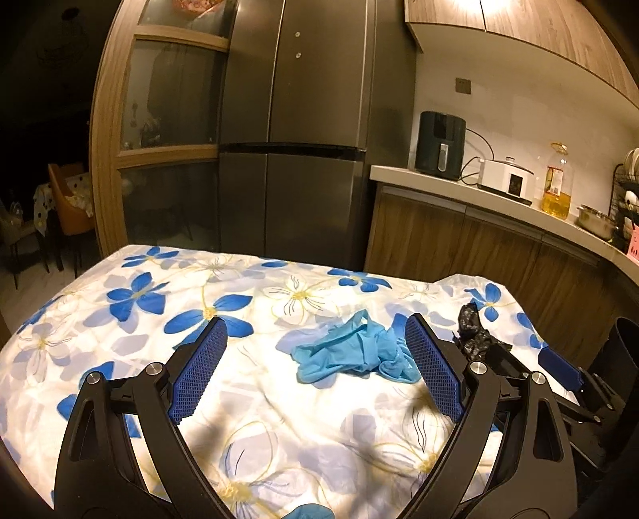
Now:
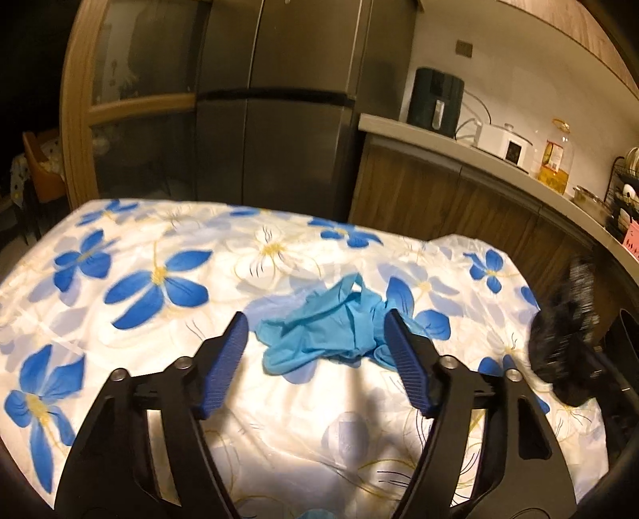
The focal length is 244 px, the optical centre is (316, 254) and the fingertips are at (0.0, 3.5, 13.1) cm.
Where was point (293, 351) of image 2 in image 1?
[319, 366]
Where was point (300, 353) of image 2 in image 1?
[324, 368]
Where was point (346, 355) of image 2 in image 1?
[358, 369]
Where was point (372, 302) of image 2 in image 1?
[376, 330]
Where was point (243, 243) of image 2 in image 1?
[276, 290]
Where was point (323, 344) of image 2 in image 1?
[341, 361]
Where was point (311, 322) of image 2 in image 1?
[332, 345]
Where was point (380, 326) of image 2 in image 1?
[383, 346]
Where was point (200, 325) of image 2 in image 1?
[249, 350]
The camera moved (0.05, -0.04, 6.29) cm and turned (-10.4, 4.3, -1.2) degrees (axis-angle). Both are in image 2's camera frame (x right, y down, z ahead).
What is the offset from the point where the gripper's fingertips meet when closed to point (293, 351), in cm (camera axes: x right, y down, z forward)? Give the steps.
Same point in image 1: (319, 366)
Lens distortion: too large to triangulate
Depth by eye ≈ 13.9 cm
Right of the camera ≈ -1.4 cm
Down from the camera ≈ 5.8 cm
Offset = (right, down, depth) - fingertips = (-1.4, 5.8, 13.9) - (0.0, 3.5, 13.1) = (-1.4, 2.3, 0.8) cm
Is that point where the fingertips would close? no
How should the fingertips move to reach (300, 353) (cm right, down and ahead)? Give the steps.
Same point in image 1: (324, 368)
Lens distortion: too large to triangulate
Depth by eye ≈ 13.9 cm
Right of the camera ≈ -1.0 cm
Down from the camera ≈ 6.0 cm
Offset = (right, down, depth) - fingertips = (-1.0, 6.0, 13.9) - (0.0, 3.5, 13.1) = (-1.0, 2.5, 0.8) cm
Is that point where the fingertips would close? no
